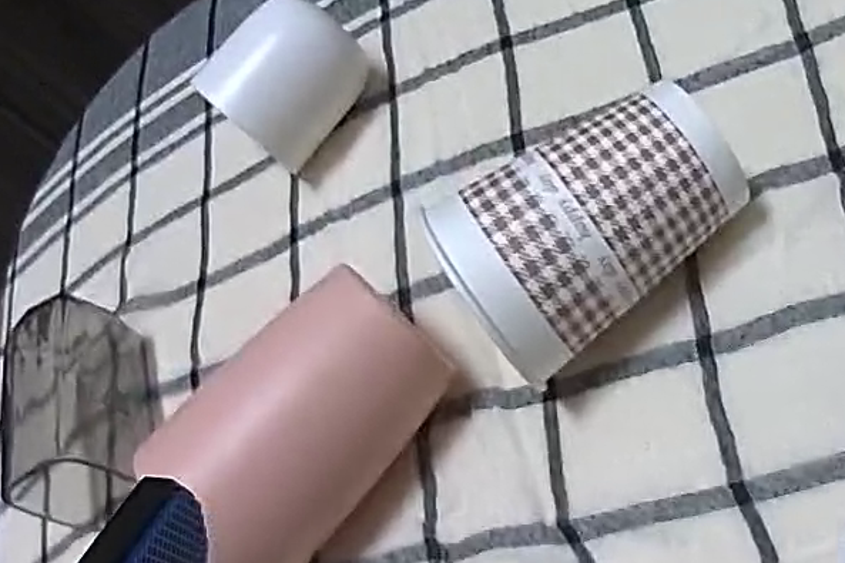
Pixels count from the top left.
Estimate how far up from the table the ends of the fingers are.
To bring its tips level with the table, the hand must descend 14.1 cm.
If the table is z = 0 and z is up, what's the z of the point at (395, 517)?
Measured up from the table, the point at (395, 517) is at 0.0 cm.
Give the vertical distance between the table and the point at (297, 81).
Measured up from the table, the point at (297, 81) is at 4.3 cm.
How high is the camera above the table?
The lens's height over the table is 25.9 cm.
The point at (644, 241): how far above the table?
Measured up from the table, the point at (644, 241) is at 3.9 cm.
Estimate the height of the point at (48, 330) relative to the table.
The point at (48, 330) is 6.0 cm above the table.
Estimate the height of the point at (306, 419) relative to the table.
Measured up from the table, the point at (306, 419) is at 5.1 cm.
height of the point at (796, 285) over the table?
Measured up from the table, the point at (796, 285) is at 0.0 cm.
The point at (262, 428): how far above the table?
The point at (262, 428) is 5.8 cm above the table.
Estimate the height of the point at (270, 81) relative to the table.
Relative to the table, the height of the point at (270, 81) is 5.2 cm.
